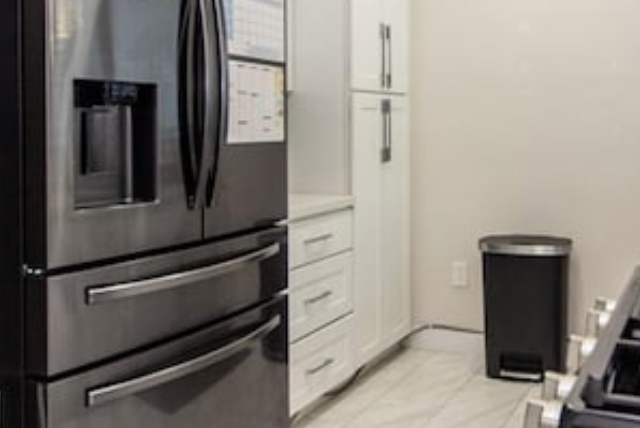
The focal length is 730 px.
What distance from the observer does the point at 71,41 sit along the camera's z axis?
5.62ft

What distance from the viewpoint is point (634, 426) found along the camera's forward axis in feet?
2.04

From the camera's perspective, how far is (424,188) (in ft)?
12.3

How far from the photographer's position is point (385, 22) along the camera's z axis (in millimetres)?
3341

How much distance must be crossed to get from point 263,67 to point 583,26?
1.73 m

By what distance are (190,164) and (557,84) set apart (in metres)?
2.03

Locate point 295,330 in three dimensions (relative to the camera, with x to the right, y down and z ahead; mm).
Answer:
(-74, 413, 2795)

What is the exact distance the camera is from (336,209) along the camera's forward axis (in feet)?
9.83

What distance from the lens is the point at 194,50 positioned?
6.53 feet

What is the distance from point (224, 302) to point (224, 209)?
0.26m

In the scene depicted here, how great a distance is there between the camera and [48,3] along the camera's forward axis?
65.5 inches

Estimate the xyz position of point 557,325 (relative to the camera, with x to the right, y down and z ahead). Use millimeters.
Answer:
(1078, 511, 3252)

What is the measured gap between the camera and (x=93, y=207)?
72.1 inches

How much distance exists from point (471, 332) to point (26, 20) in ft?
8.73

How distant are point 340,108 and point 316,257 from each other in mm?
669

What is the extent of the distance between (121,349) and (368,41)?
6.00ft

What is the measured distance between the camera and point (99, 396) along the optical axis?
183 centimetres

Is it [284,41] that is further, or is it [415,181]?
[415,181]

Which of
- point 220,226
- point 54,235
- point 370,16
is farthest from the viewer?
point 370,16

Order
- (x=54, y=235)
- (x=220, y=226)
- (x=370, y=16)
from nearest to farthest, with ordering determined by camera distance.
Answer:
(x=54, y=235) → (x=220, y=226) → (x=370, y=16)

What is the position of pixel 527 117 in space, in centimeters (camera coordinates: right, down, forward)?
(101, -47, 343)

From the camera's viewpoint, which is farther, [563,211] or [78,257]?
[563,211]

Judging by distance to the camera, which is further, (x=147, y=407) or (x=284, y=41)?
(x=284, y=41)
